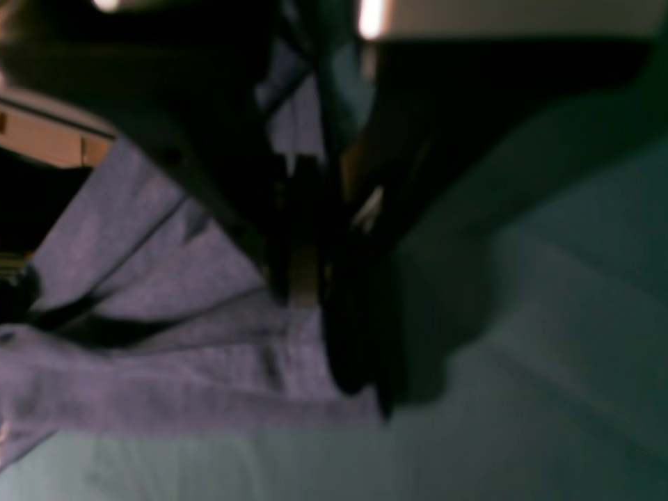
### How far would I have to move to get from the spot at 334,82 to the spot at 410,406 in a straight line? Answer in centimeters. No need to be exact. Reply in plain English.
Roughly 13 cm.

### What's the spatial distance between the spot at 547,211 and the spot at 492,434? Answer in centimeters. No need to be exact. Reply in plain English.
The distance is about 6 cm.

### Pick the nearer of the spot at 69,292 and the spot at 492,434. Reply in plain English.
It looks like the spot at 492,434 is nearer.

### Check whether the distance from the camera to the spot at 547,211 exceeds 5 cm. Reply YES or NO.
YES.

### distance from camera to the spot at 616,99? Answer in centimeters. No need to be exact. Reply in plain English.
Approximately 10 cm.

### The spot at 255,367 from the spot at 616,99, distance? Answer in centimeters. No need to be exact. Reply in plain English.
Around 14 cm, point to point.

